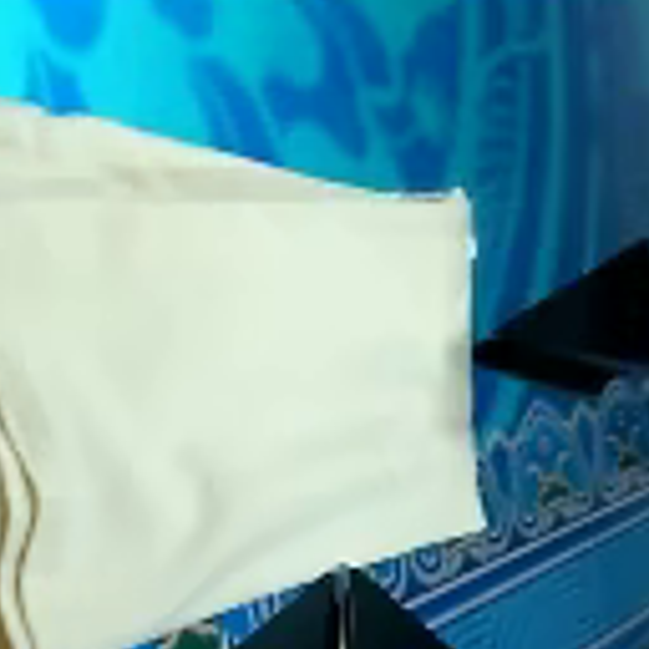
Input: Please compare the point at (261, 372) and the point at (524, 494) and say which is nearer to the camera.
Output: The point at (261, 372).
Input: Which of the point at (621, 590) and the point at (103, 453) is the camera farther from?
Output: The point at (621, 590).
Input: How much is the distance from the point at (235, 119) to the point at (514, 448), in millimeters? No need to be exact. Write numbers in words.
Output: Two hundred fifty-eight millimetres.
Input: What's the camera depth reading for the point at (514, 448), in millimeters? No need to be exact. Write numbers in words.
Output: Six hundred ninety-two millimetres.
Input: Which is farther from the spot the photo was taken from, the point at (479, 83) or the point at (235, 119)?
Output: The point at (479, 83).
